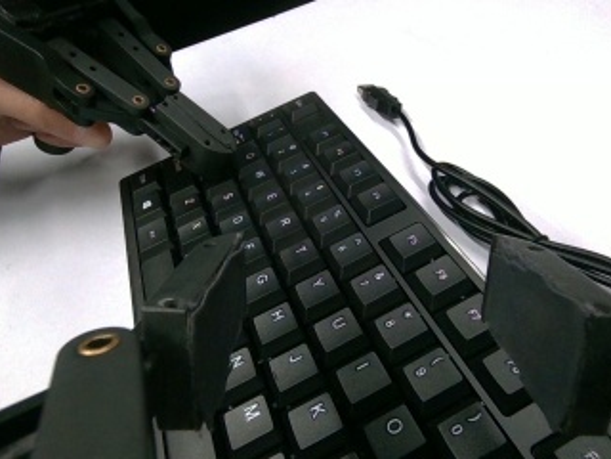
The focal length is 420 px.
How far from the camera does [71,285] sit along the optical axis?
0.712 ft

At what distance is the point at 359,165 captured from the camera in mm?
192

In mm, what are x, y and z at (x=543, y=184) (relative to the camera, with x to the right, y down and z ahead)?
(110, -21, 186)

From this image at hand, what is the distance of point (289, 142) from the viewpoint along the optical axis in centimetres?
22.0

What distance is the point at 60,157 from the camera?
30.8 cm

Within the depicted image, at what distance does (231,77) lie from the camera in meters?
0.328

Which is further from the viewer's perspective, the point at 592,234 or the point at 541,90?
the point at 541,90

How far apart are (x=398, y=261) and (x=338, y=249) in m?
0.024

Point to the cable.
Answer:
(493, 224)

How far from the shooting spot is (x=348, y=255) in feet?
0.528

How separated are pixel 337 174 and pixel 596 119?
13.8cm

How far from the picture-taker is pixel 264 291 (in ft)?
0.530

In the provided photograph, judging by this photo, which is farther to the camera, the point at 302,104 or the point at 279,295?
the point at 302,104

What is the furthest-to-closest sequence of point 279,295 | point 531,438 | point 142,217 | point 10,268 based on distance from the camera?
1. point 10,268
2. point 142,217
3. point 279,295
4. point 531,438

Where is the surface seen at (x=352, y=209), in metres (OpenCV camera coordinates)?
(0.021, -0.009, 0.181)

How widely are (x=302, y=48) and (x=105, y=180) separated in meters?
0.180

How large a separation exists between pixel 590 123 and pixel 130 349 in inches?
9.15

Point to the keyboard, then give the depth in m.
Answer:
(321, 249), 0.172 m

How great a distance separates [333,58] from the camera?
0.310 metres
